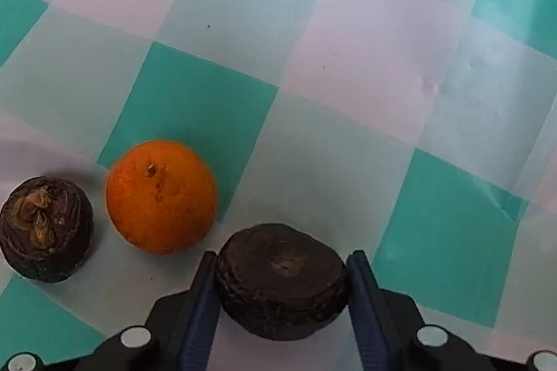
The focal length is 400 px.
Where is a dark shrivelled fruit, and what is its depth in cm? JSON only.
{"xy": [282, 290], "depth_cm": 10.4}
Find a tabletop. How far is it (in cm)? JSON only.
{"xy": [416, 34], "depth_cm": 14.1}
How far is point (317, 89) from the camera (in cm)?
15.0
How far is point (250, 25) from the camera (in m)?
0.150
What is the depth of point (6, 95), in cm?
12.8
